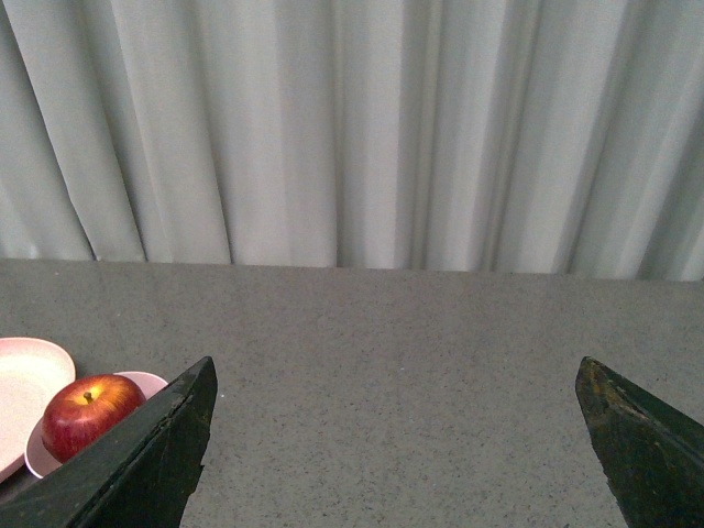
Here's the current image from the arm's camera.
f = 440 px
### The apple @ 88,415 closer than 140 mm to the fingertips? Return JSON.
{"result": false}

